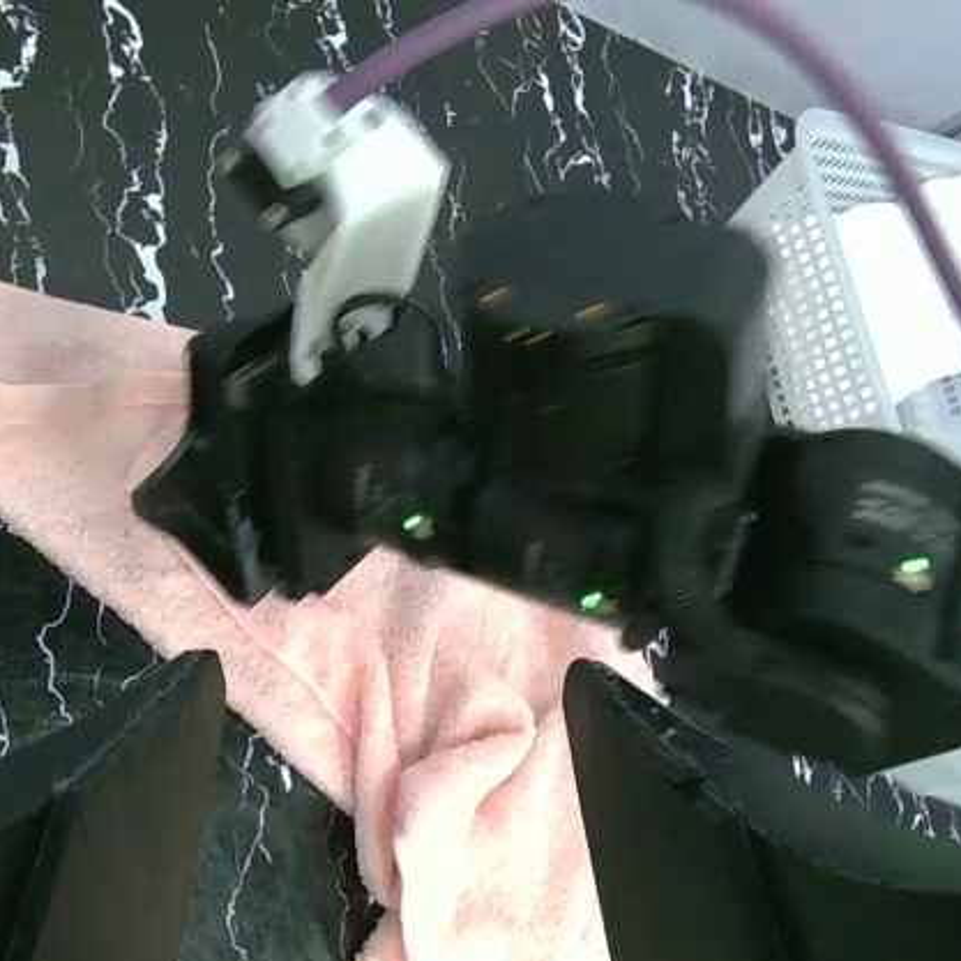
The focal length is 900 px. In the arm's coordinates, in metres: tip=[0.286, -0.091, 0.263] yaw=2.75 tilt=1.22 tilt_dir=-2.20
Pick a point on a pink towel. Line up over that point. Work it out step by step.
Pink towel: pixel (404, 690)
Where the gripper would land: (42, 760)
Error right in the image ~ 0.158 m
Error up in the image ~ 0.040 m
Image right, in the arm's axes = (cos(yaw), sin(yaw)) = (cos(2.75), sin(2.75)) = (-0.924, 0.382)
Image up, in the arm's axes = (-sin(yaw), cos(yaw)) = (-0.382, -0.924)
Move = error right * image right + error up * image up = 0.158 * (-0.924, 0.382) + 0.040 * (-0.382, -0.924) = (-0.161, 0.023) m
New position = tip + move = (0.286, -0.091) + (-0.161, 0.023) = (0.125, -0.068) m
Distance to move = sqrt((-0.161)**2 + 0.023**2) = 0.163 m
Lined up before the move (within 0.02 m)? 0.163 >= 0.02, so no
